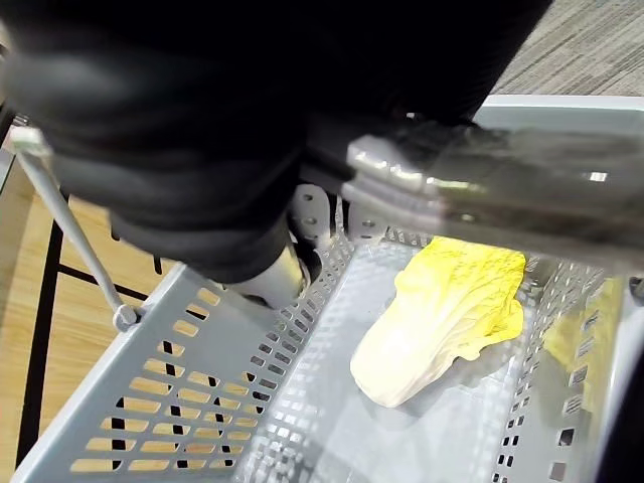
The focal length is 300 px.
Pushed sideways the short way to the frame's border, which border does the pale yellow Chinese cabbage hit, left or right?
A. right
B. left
A.
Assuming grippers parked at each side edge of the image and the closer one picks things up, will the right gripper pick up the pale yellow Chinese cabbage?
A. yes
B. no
A.
